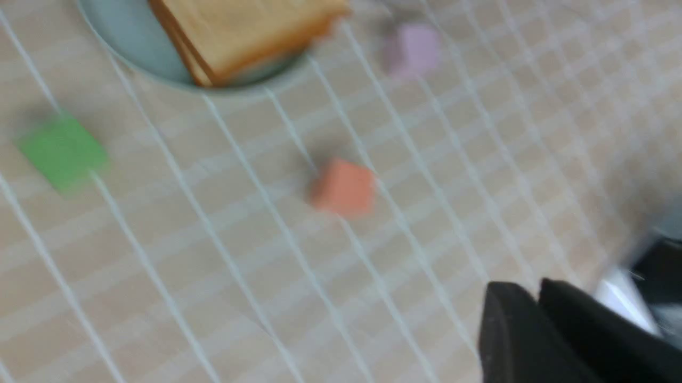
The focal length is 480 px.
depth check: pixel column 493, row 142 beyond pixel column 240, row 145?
Yes
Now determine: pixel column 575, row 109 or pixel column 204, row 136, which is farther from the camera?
pixel column 575, row 109
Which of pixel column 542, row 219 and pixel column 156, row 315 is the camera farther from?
pixel column 542, row 219
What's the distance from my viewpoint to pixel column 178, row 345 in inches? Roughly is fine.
13
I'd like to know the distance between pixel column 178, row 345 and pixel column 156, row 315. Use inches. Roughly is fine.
1
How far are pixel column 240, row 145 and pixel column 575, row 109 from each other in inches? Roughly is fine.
15
